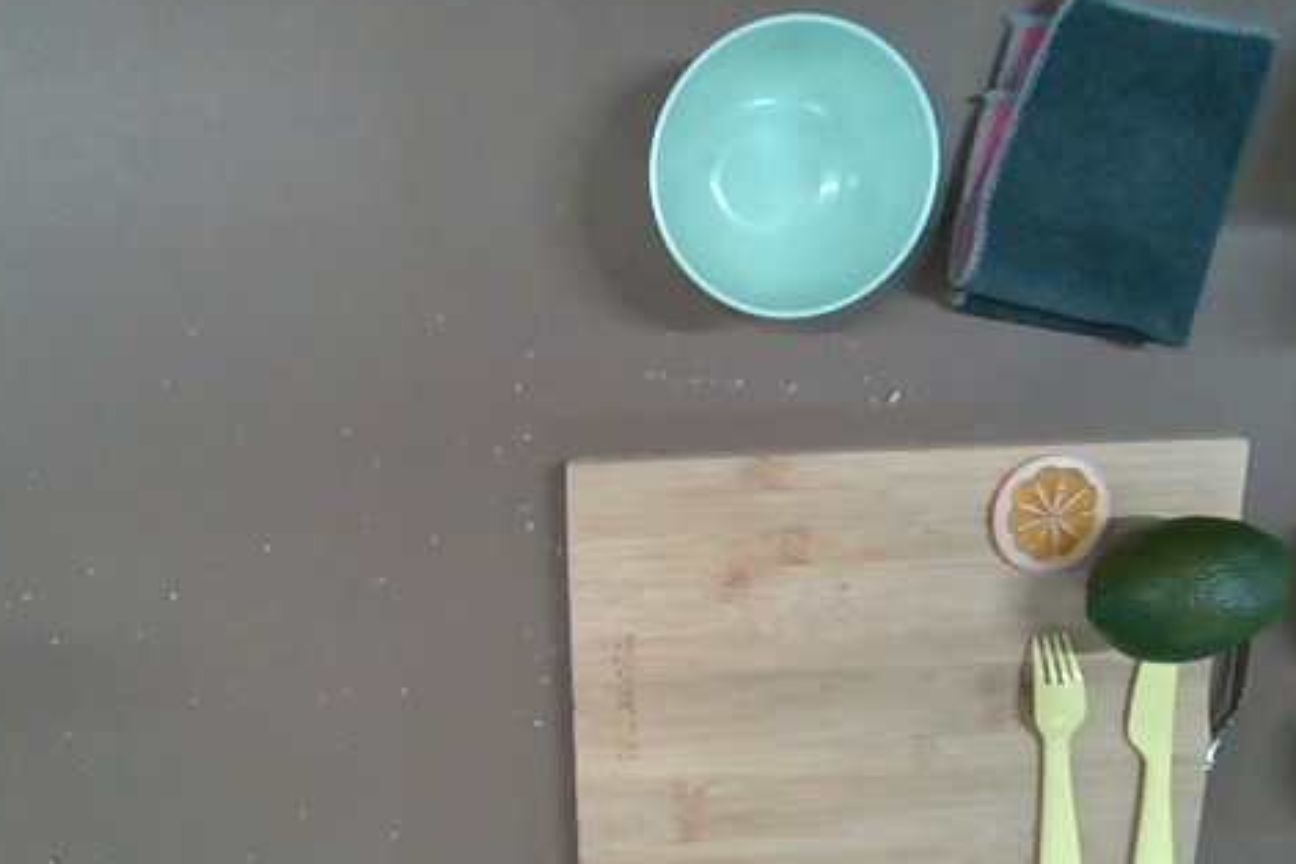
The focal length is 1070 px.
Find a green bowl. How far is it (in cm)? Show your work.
Pixel: (793, 149)
Edge pixels: (795, 15), (795, 317)
Size in pixels = 317 - 15 = 302 px
Real size ~ 12.2 cm
Distance = focal length * real size / size in pixels = 1070 * 12.2 / 302 = 43.2 cm
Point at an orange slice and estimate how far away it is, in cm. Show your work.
Pixel: (1049, 504)
Edge pixels: (991, 513), (1110, 513)
Size in pixels = 1110 - 991 = 119 px
Real size ~ 5.7 cm
Distance = focal length * real size / size in pixels = 1070 * 5.7 / 119 = 51.3 cm
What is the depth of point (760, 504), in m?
0.513
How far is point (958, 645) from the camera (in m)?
0.531
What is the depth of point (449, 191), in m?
0.491
